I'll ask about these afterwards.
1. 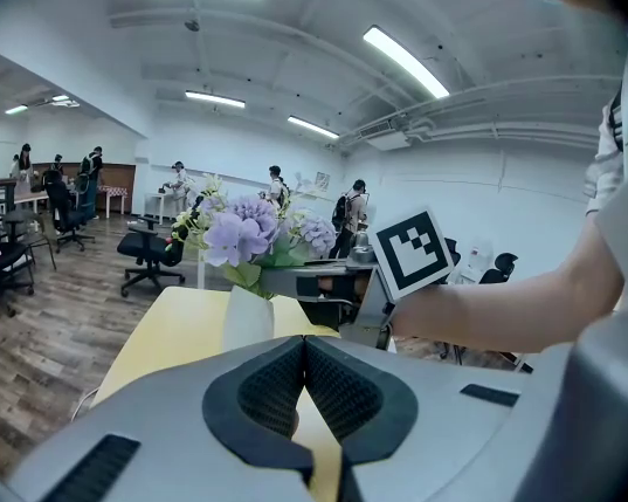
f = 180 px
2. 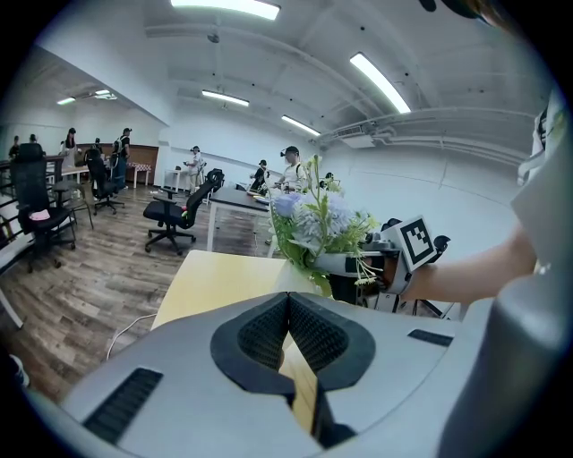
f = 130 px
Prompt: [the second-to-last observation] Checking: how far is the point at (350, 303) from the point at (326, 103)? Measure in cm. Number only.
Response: 497.7

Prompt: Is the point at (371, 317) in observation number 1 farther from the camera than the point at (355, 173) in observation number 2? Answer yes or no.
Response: No.

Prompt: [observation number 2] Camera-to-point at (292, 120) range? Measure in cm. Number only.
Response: 342.5

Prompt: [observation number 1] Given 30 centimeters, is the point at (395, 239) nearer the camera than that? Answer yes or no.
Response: Yes.

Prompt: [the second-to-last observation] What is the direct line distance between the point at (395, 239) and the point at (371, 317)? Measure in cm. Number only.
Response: 7.3

